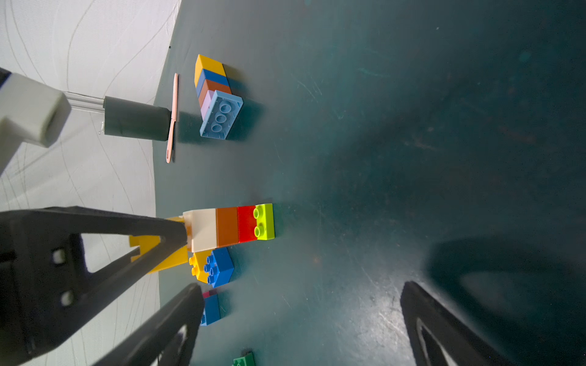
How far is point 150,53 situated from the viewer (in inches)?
23.26

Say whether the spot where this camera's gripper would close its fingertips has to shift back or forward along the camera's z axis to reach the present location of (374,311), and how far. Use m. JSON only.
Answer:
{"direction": "forward", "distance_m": 0.030}

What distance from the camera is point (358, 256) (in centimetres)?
13.4

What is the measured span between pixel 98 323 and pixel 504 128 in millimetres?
873

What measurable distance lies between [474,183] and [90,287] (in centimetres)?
20.7

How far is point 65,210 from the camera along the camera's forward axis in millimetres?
113

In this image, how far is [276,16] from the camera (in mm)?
205

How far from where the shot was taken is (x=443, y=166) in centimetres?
10.2

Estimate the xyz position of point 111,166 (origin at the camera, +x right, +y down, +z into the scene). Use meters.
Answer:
(-0.613, -0.044, 0.680)

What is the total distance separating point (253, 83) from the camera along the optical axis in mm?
232

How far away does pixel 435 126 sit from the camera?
0.105m

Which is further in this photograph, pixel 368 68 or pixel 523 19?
pixel 368 68

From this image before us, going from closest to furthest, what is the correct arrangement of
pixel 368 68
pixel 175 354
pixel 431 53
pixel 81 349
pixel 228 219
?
1. pixel 175 354
2. pixel 431 53
3. pixel 368 68
4. pixel 228 219
5. pixel 81 349

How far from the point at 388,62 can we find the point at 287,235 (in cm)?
14.2

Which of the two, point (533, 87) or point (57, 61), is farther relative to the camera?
point (57, 61)

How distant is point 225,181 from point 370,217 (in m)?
0.205

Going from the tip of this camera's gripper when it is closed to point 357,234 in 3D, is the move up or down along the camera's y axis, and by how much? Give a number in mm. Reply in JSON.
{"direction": "up", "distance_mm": 18}

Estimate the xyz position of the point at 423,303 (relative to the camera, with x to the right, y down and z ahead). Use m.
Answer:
(0.051, 0.046, 0.082)

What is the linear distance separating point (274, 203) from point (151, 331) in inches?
5.42

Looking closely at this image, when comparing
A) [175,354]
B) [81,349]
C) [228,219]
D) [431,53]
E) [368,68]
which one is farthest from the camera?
[81,349]

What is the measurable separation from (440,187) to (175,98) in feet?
1.796

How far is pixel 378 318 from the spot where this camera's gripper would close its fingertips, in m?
0.062

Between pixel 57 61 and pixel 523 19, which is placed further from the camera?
pixel 57 61

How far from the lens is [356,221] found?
0.445ft

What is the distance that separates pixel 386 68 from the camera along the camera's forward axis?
124mm

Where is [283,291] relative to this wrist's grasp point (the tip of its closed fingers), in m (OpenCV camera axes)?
(-0.011, 0.042, 0.090)

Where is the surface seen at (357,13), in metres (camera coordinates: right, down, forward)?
(0.042, -0.106, 0.140)
